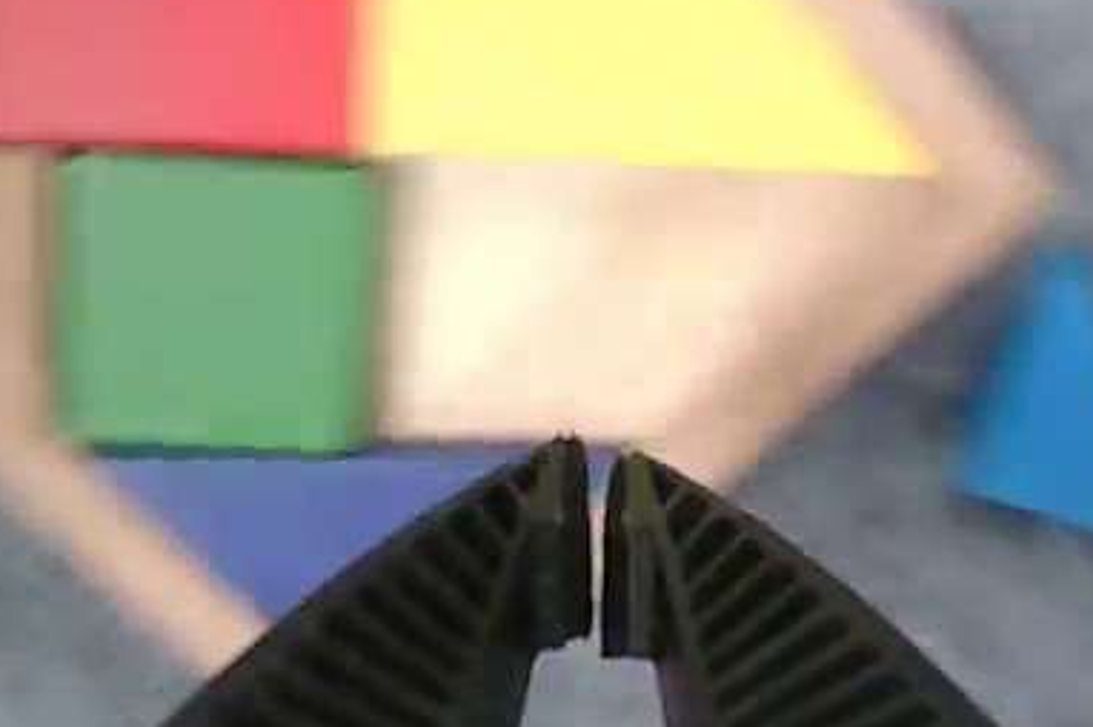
1. Would the green square near x=218, y=279 go between two walls 7 centimeters apart? Answer yes or no.
yes
